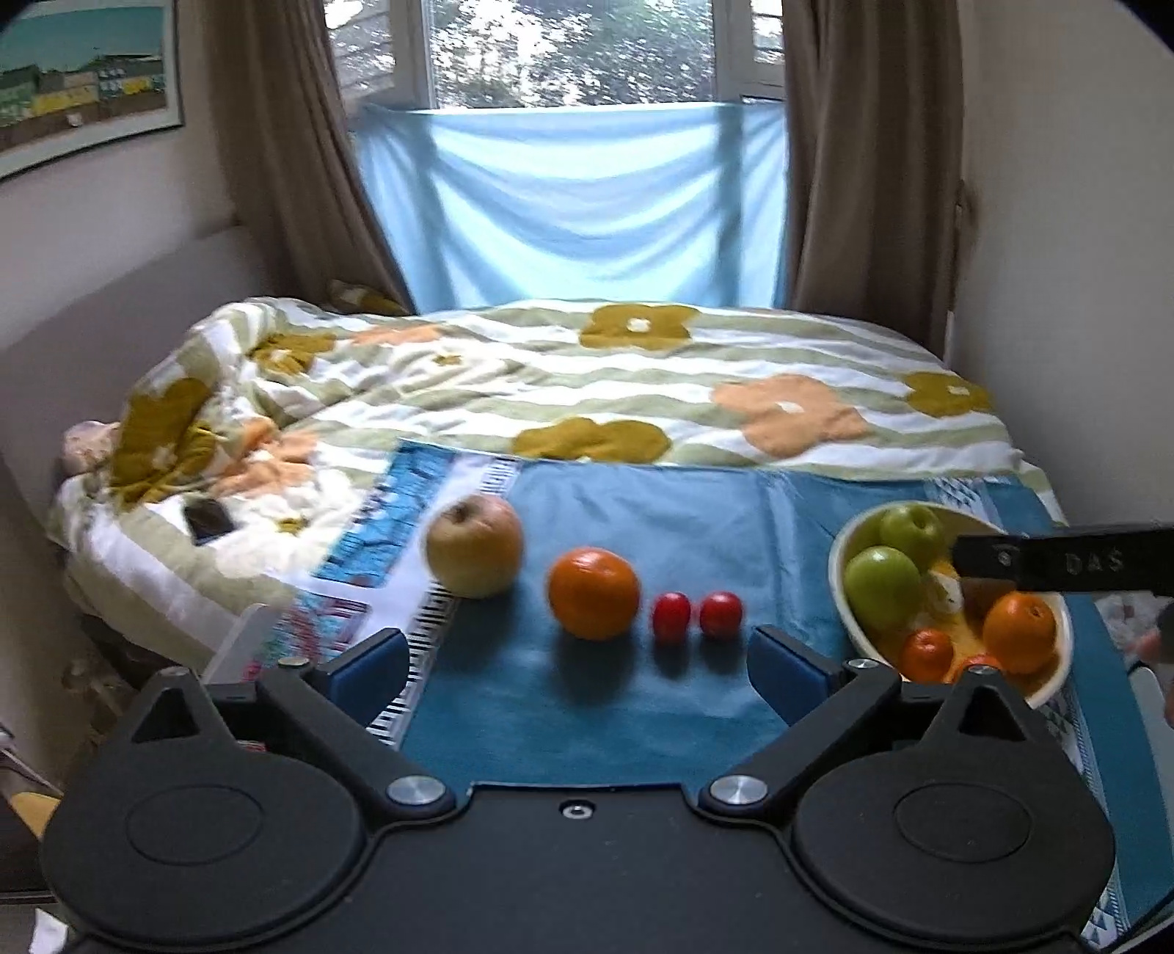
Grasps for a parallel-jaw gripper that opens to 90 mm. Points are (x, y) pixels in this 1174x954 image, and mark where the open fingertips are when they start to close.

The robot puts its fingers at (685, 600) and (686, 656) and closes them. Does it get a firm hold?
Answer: Yes

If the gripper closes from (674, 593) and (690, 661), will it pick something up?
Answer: Yes

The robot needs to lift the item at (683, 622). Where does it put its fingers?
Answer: [[649, 664], [690, 593]]

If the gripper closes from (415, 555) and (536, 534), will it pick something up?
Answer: Yes

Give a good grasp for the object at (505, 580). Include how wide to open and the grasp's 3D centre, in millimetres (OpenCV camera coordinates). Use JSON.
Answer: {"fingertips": [[413, 564], [536, 535]], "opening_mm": 90, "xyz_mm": [-72, 29, 380]}

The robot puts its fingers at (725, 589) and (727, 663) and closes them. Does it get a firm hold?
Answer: Yes

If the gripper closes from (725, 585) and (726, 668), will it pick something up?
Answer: Yes

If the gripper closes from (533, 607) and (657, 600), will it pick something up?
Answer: Yes

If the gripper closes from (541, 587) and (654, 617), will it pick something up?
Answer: Yes

